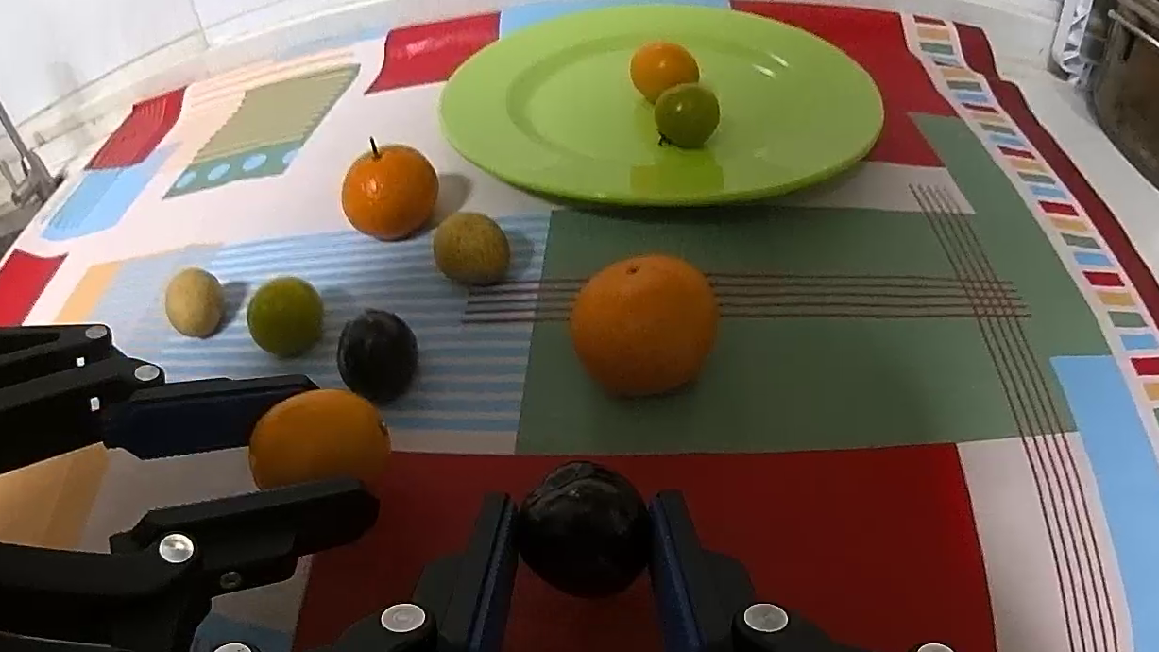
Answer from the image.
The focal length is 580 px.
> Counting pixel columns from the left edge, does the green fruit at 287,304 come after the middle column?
no
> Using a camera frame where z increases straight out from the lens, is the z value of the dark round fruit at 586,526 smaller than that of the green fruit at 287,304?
yes
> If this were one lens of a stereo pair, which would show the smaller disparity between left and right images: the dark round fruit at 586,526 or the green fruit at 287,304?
the green fruit
